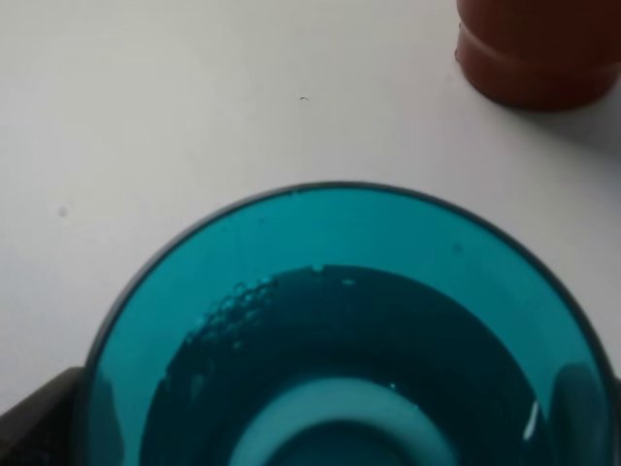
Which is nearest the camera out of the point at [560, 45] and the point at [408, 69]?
The point at [560, 45]

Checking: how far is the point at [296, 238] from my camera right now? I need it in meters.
Approximately 0.11 m

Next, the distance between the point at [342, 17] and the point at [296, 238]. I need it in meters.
Approximately 0.20 m

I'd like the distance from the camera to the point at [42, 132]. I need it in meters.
Approximately 0.25 m

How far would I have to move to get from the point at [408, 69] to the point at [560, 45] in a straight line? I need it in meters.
Approximately 0.06 m

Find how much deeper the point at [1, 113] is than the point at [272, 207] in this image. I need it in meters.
Approximately 0.16 m

